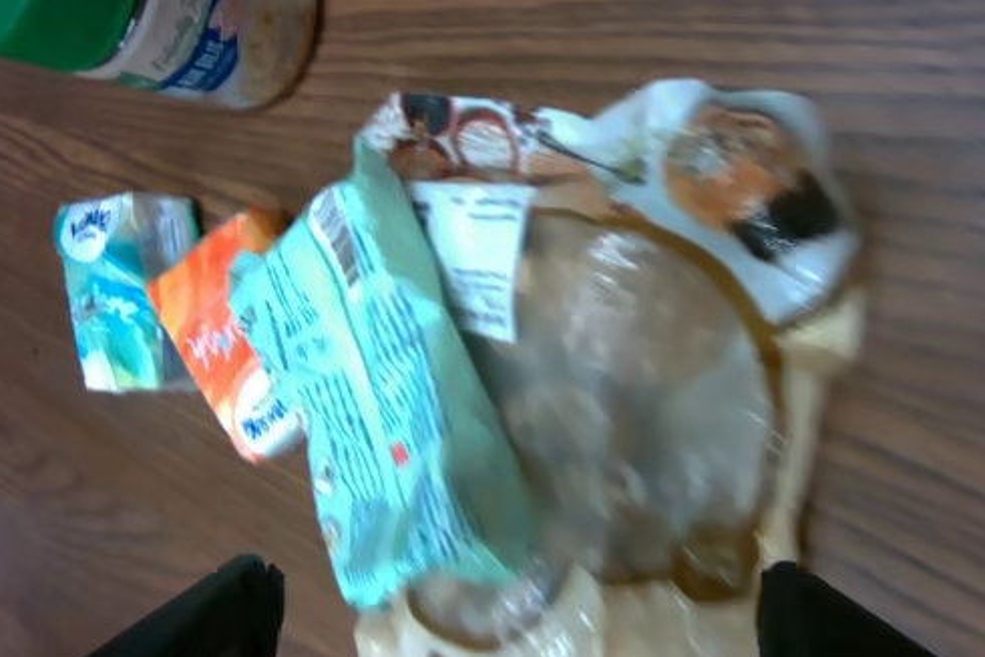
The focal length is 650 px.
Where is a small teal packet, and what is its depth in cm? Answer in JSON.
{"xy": [107, 286], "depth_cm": 23.7}
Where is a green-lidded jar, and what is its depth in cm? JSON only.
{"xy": [117, 35], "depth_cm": 16.8}
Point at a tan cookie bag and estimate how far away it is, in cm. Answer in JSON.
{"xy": [702, 396], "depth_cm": 15.0}
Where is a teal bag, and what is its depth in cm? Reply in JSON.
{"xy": [378, 396], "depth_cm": 16.8}
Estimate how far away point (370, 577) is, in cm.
17.0
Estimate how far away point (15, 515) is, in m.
0.360
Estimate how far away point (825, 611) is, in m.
0.078
